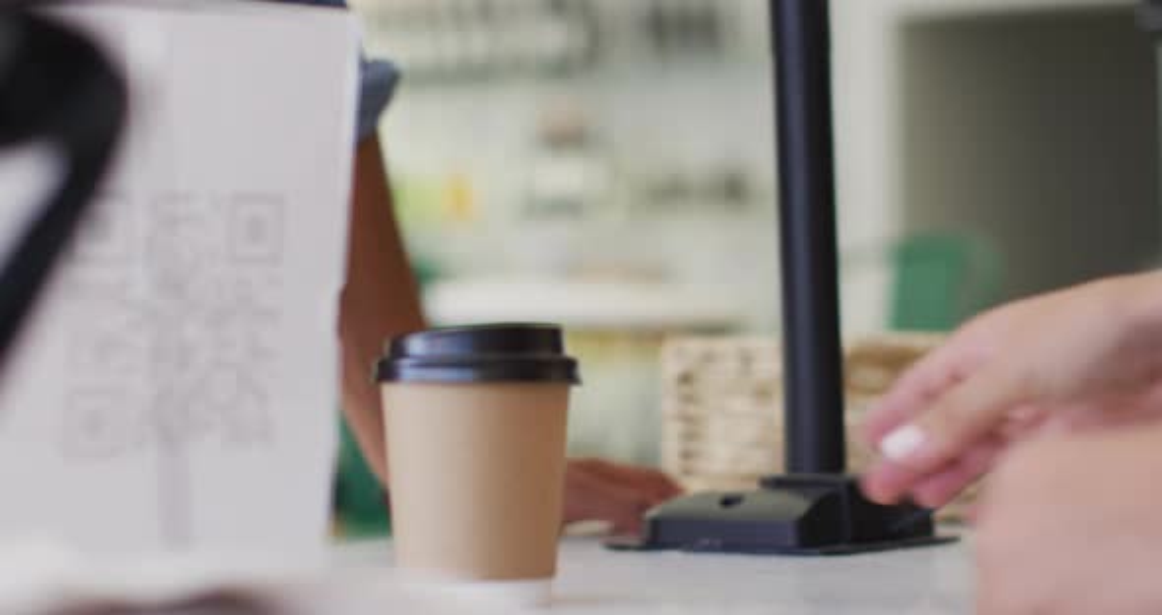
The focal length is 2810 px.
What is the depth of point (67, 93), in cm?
91.2
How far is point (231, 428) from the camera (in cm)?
110.1
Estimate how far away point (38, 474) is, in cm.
108.5
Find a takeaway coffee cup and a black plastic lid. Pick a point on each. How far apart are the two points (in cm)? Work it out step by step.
Takeaway coffee cup: at (477, 456), depth ≈ 126.5 cm
Black plastic lid: at (479, 355), depth ≈ 125.9 cm
Offset across the image ≈ 4.5 cm
Depth offset = 126.5 - 125.9 = 0.6 cm
Total distance = √(offset across the image² + depth offset²) = √(4.5² + 0.6²) = 4.5 cm
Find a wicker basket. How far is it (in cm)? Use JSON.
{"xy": [749, 405], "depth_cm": 188.0}
